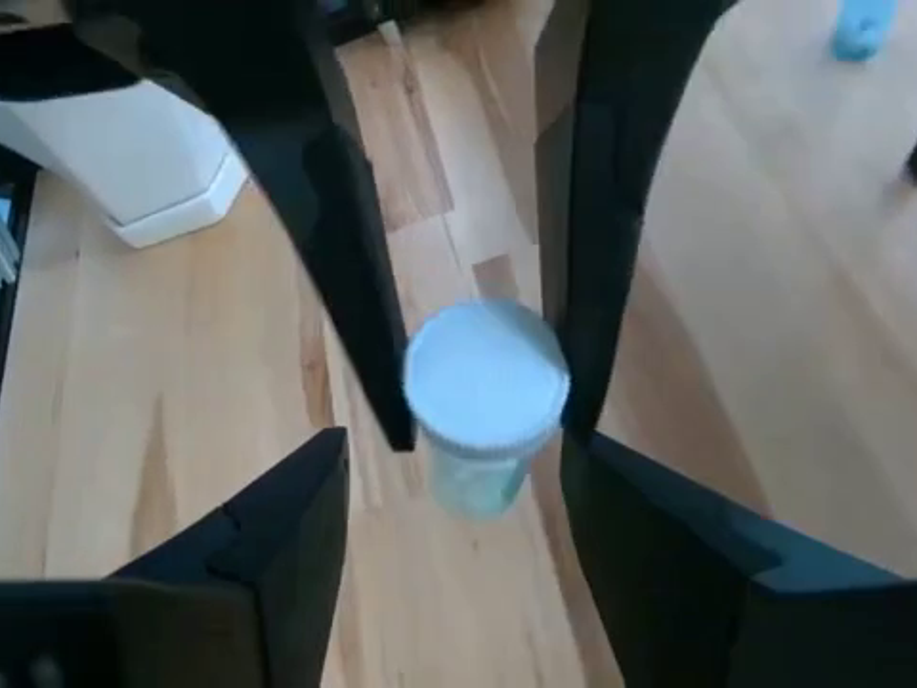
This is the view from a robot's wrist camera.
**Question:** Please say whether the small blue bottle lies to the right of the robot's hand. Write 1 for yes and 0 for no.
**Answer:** 1

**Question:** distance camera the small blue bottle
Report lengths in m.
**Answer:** Close to 0.311m.

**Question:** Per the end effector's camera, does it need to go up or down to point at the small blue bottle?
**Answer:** Should be up.

